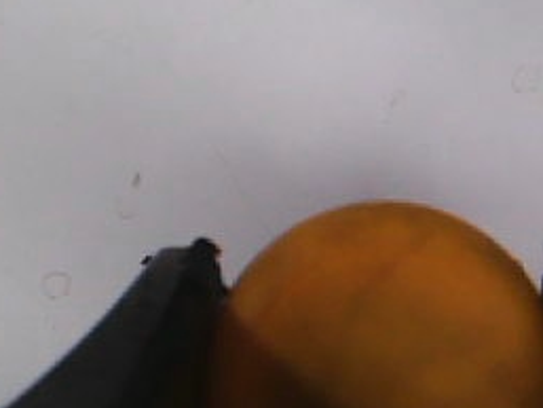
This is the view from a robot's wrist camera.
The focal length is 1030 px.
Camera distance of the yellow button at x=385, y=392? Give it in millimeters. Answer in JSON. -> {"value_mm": 111}
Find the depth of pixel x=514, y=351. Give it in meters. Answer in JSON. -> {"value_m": 0.113}
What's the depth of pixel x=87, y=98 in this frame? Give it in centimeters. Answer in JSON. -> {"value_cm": 21.9}
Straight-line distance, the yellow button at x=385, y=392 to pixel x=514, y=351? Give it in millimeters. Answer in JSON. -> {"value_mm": 15}
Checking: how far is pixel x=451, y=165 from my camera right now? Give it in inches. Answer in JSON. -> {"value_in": 8.4}
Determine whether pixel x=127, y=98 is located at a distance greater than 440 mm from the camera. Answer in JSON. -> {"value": false}
